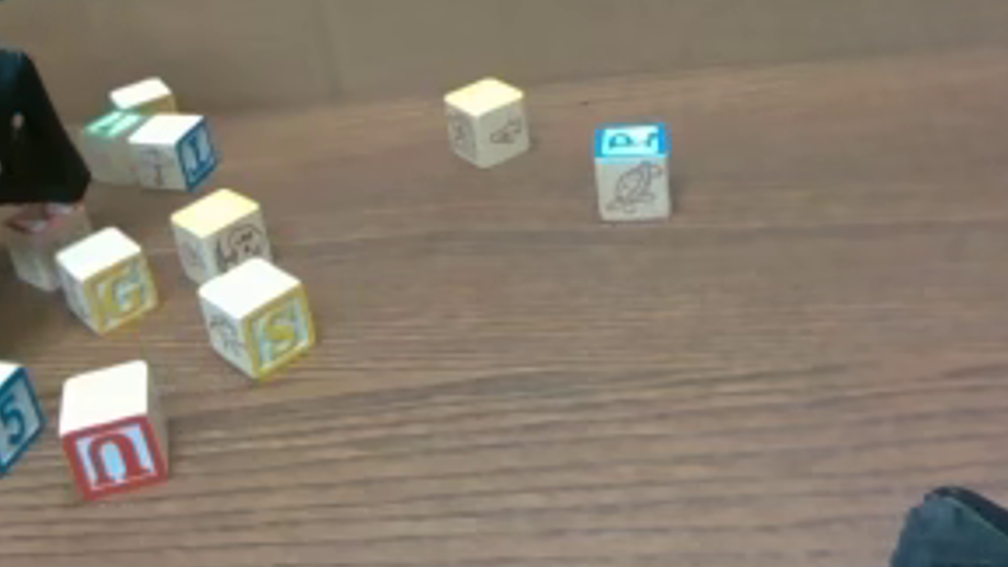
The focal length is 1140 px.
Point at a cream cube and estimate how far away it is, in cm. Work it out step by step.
Pixel: (250, 302)
Edges: (231, 270), (284, 365)
Size in the image = sqrt((284 - 231)**2 + (365 - 270)**2) = 109 px
Real size ~ 4.1 cm
Distance from the camera = focal length * real size / size in the image = 1140 * 4.1 / 109 = 42.9 cm
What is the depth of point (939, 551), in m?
0.088
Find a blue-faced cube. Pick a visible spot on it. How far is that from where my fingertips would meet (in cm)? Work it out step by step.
Where the fingertips would meet: at (351, 542), depth ~ 9.5 cm
Blue-faced cube: at (631, 145), depth ~ 48.0 cm
Forward = object depth - fingertip depth = 48.0 - 9.5 = 38.5 cm
Right of the fingertips ~ 11.7 cm
Down from the fingertips ~ -2.6 cm
Straight-line distance = sqrt(forward**2 + right**2 + down**2) = sqrt(38.5**2 + 11.7**2 + (-2.6)**2) = 40.3 cm
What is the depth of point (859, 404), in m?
0.360
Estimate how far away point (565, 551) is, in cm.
32.8
